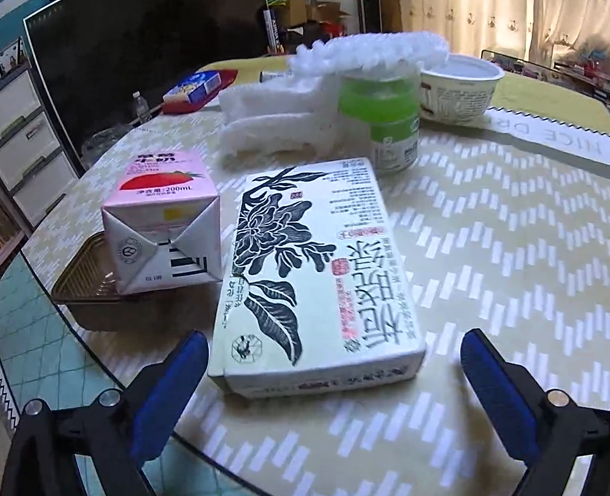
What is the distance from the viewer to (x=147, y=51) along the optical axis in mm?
1281

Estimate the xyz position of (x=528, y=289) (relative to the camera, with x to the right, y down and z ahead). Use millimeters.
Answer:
(116, 22, 132)

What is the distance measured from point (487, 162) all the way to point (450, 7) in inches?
108.11

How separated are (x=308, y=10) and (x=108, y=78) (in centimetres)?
142.0

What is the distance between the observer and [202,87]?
38.3 centimetres

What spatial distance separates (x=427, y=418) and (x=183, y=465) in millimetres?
109

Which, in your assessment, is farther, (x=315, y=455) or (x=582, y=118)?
(x=582, y=118)

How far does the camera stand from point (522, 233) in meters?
0.156

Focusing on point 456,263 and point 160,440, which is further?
point 456,263

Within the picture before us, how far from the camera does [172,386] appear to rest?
86 millimetres

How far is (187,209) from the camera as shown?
0.114 metres

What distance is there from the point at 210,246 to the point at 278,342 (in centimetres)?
4.7

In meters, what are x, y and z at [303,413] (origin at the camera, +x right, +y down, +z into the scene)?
(-0.002, 0.070, 0.119)

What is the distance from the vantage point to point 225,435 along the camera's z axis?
0.383 ft

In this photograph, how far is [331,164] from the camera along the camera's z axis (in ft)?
0.582

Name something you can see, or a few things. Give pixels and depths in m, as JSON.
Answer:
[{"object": "flat white tea box", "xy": [314, 270], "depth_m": 0.129}, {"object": "green cup", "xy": [380, 115], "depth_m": 0.176}, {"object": "zigzag cloth", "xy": [539, 270], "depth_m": 0.137}, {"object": "carton", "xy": [162, 224], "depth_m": 0.113}, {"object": "tray", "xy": [83, 288], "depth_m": 0.144}, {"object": "paper bowl", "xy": [458, 90], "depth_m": 0.205}]

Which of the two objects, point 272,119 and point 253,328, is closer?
point 253,328

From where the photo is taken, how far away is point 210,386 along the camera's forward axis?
133 millimetres
